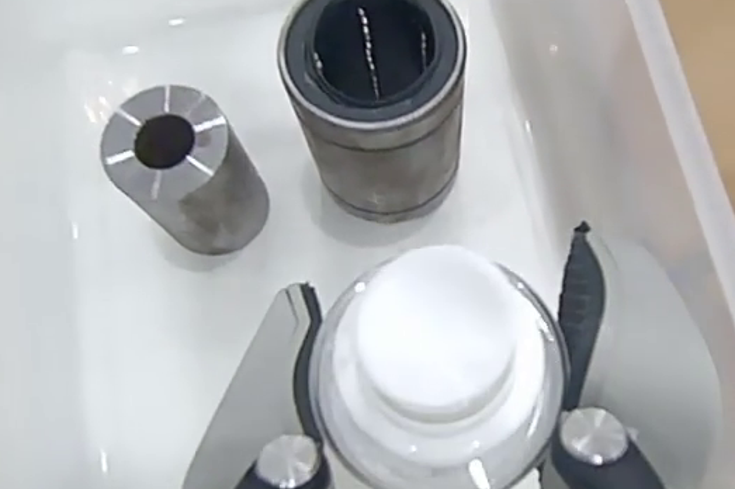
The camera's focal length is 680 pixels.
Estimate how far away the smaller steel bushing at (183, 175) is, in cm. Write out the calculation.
Actual size ≈ 3.4 cm
Opposite edges: (147, 212), (229, 130)
Size in the image = √((229 - 147)² + (212 - 130)²) = 116 px
Distance = focal length · actual size / size in the image = 680 · 3.4 / 116 = 19.9 cm
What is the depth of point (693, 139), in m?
0.147
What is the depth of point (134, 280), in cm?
23.9
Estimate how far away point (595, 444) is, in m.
0.088
